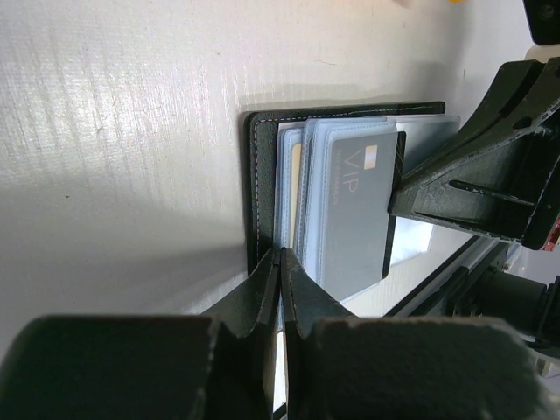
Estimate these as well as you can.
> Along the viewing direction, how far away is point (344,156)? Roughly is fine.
141 millimeters
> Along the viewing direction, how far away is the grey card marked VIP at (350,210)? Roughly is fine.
155 millimeters
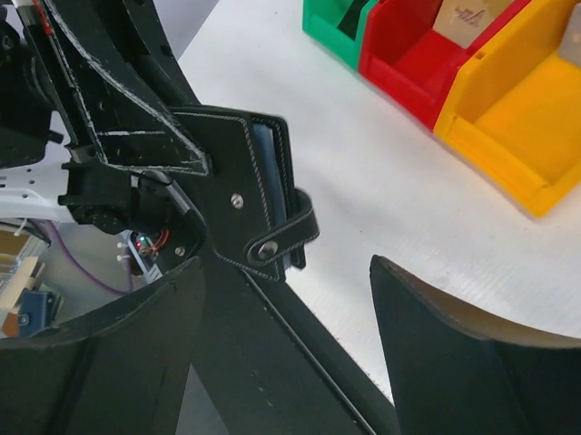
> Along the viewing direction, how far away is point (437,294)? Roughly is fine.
101 millimeters
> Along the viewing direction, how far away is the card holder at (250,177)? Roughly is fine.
180 millimeters
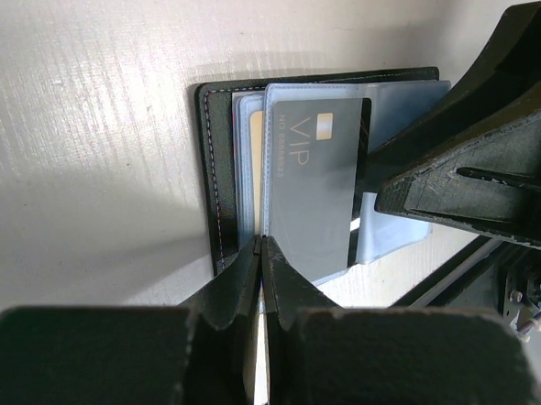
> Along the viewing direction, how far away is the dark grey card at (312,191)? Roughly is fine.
157 millimeters
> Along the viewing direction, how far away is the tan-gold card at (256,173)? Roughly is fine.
140 millimeters
